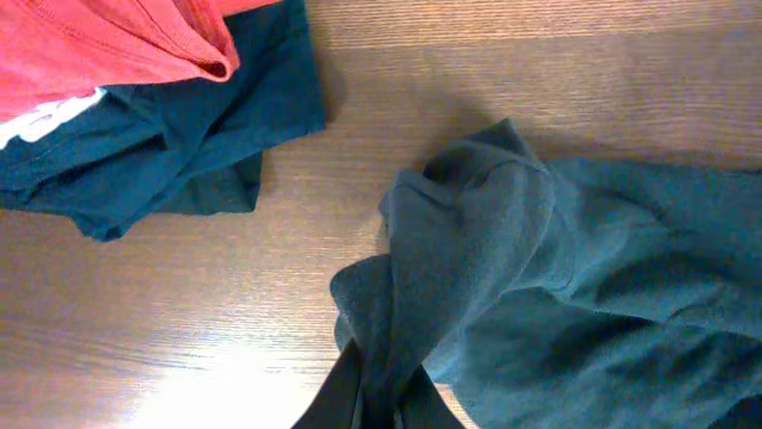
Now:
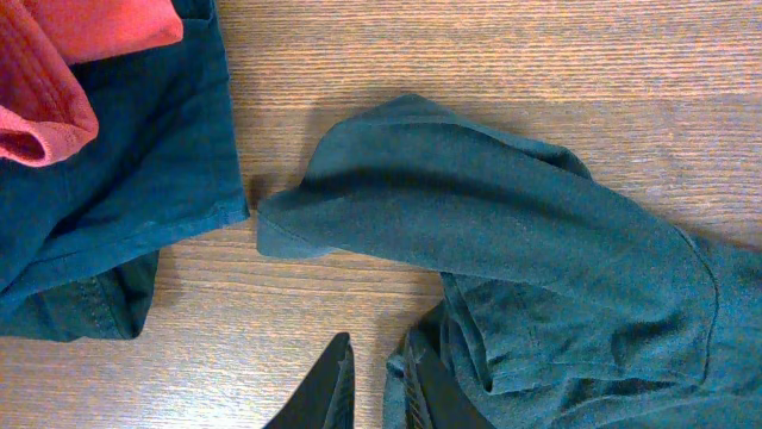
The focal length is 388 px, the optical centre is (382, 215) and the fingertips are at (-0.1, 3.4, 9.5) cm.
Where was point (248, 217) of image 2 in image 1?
[325, 128]
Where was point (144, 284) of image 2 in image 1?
[254, 177]
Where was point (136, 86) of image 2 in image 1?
[250, 33]
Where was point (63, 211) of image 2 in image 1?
[212, 119]
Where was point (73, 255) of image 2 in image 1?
[218, 150]
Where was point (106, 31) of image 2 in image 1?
out of view
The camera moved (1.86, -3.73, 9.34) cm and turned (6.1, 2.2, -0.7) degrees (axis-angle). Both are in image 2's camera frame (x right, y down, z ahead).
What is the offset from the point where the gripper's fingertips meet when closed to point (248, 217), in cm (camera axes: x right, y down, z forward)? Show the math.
Same point in image 1: (325, 128)
Lens distortion: small
With the camera's turn undone = (325, 128) rotated by (-6.1, -2.2, 0.7) degrees = (312, 169)
Disparity in x = 312 − 248 = 64 px
Pixels from centre = 312 − 382 = -70 px
Depth = (focal length × move right − pixels from centre × move ahead) ÷ disparity = (388 × 1.86 − (-70) × 9.34) ÷ 64 = (721.68 − (-653.8)) ÷ 64 = 1375.48 ÷ 64 = 21.5 cm
Right of the camera = (x − centre x) × depth ÷ focal length = (248 − 382) × 21.5 ÷ 388 = -7.4 cm
Down from the camera = (y − centre y) × depth ÷ focal length = (217 − 215) × 21.5 ÷ 388 = 0.1 cm
From the fingertips = (right, down, depth) − fingertips = (-7.4, 0.1, 21.5) − (-0.1, 3.4, 9.5) = (-7.3, -3.3, 12.0) cm
Between the fingers? no
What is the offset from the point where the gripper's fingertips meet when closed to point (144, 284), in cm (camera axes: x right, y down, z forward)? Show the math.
Same point in image 1: (254, 177)
Lens distortion: small
With the camera's turn undone = (254, 177) rotated by (-6.1, -2.2, 0.7) degrees = (238, 217)
Disparity in x = 238 − 144 = 94 px
Pixels from centre = 238 − 382 = -144 px
Depth = (focal length × move right − pixels from centre × move ahead) ÷ disparity = (388 × 1.86 − (-144) × 9.34) ÷ 94 = (721.68 − (-1344.96)) ÷ 94 = 2066.64 ÷ 94 = 22.0 cm
Right of the camera ≈ -13.7 cm
Down from the camera ≈ 3.9 cm
From the fingertips = (right, down, depth) − fingertips = (-13.7, 3.9, 22.0) − (-0.1, 3.4, 9.5) = (-13.6, 0.5, 12.5) cm
Between the fingers? no
